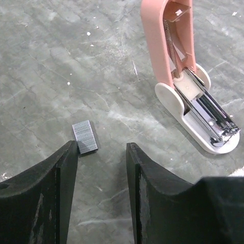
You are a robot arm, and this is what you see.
forward distance from the gripper tips along the gripper's axis to the short staple strip near 85,137: 0.9cm.
gripper tip distance to the open stapler near 195,109: 6.7cm.
end effector lateral offset to the short staple strip near 85,137: 1.2cm left.
